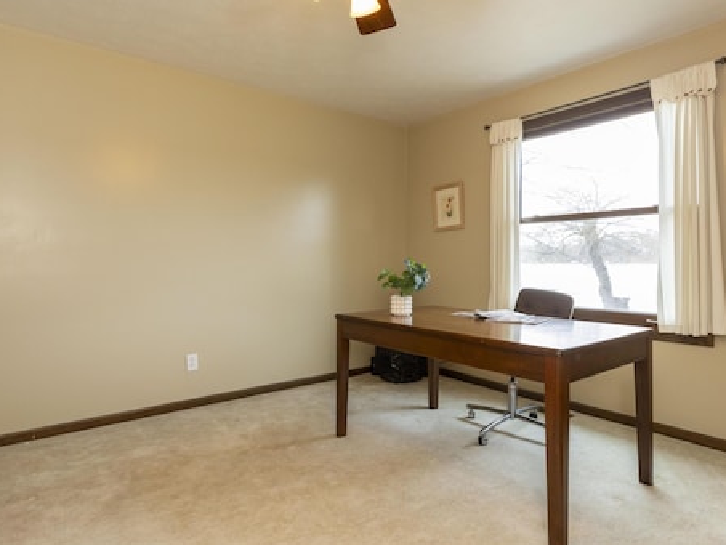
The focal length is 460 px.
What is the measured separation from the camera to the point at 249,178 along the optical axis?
3739 millimetres

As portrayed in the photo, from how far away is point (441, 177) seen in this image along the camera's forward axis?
4.26 m

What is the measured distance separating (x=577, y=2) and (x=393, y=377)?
3017mm

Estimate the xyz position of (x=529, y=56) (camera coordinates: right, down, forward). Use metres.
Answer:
(1.11, -1.43, 2.96)

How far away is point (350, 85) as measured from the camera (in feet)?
11.8

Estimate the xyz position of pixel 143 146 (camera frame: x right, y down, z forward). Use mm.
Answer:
(-1482, -862, 3286)

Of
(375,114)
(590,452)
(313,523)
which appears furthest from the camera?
(375,114)

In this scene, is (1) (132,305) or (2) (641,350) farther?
(1) (132,305)

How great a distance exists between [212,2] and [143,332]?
214 centimetres

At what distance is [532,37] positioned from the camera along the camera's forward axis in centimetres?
270

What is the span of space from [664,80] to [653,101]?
126 mm

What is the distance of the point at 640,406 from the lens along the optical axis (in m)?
2.10

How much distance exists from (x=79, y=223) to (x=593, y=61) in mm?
3524

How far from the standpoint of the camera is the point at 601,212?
3.05 m

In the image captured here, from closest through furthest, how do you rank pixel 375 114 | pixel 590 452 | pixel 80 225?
pixel 590 452
pixel 80 225
pixel 375 114

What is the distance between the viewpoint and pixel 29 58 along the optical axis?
290cm

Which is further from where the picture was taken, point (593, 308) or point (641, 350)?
point (593, 308)

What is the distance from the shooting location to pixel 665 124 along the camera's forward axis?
2625 millimetres

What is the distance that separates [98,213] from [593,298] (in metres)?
3.36

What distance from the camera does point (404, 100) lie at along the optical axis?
389 cm

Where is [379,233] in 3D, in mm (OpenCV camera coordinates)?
(168, -384, 4487)

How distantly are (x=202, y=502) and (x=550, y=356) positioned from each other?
164cm

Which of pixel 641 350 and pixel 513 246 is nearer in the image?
pixel 641 350
